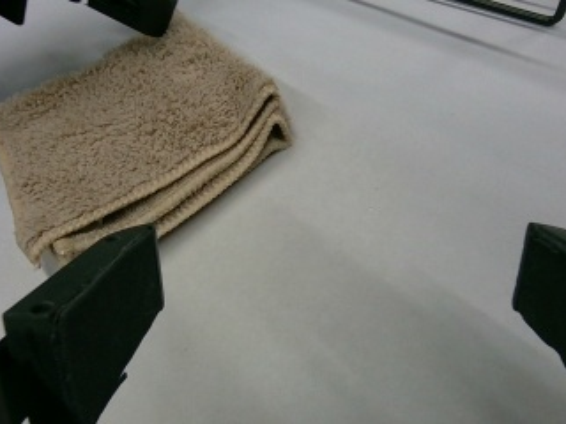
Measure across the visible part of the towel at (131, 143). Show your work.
True size ≈ 12.9 cm
Edge pixels: (10, 205), (266, 76)
Size in pixels = √((266 − 10)² + (205 − 76)²) = 287 px
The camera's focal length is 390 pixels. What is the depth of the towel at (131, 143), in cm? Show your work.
Depth = focal length × true size ÷ size in pixels = 390 × 12.9 ÷ 287 = 17.5 cm
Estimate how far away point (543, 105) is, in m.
0.163
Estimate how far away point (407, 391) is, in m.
0.116
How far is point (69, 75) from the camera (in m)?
0.218
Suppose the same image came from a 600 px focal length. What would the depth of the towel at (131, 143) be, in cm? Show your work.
Depth = focal length × true size ÷ size in pixels = 600 × 12.9 ÷ 287 = 27.0 cm
